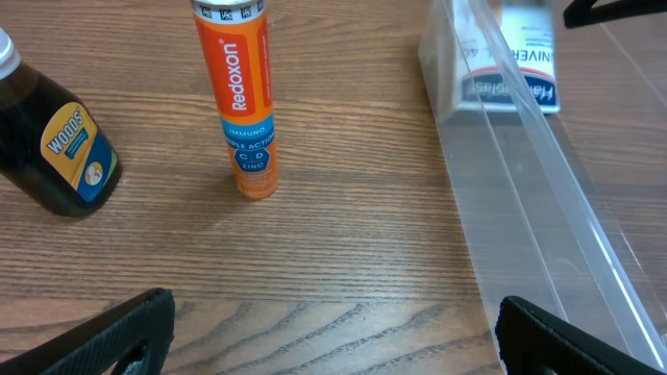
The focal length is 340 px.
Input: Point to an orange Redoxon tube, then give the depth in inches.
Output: [240, 94], 5.9 inches
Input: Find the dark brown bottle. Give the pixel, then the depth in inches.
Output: [52, 146], 6.5 inches
